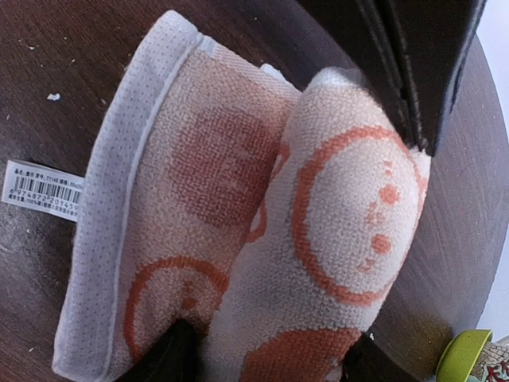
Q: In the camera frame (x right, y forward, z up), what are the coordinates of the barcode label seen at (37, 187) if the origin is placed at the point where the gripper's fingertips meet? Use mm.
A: -78, -20, 55
